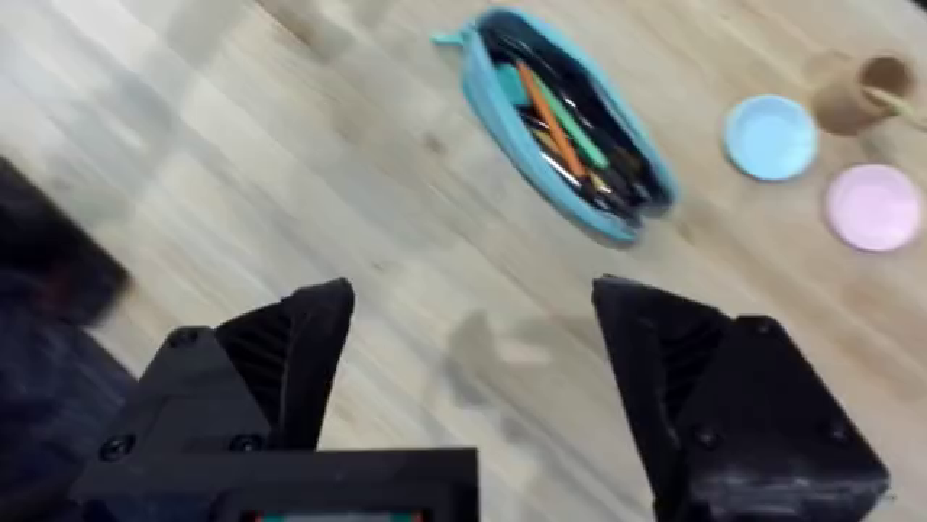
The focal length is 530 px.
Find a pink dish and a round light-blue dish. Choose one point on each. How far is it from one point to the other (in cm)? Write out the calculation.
Pink dish: pixel (874, 206), depth ≈ 48.2 cm
Round light-blue dish: pixel (772, 138), depth ≈ 49.1 cm
Offset in the image plane ≈ 10.8 cm
Depth offset = 49.1 - 48.2 = 0.9 cm
Distance = √(offset in the image plane² + depth offset²) = √(10.8² + 0.9²) = 10.8 cm
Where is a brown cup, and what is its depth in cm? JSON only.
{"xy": [858, 89], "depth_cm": 44.2}
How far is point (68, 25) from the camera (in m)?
0.546
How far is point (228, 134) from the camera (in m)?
0.531
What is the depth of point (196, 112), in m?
0.534
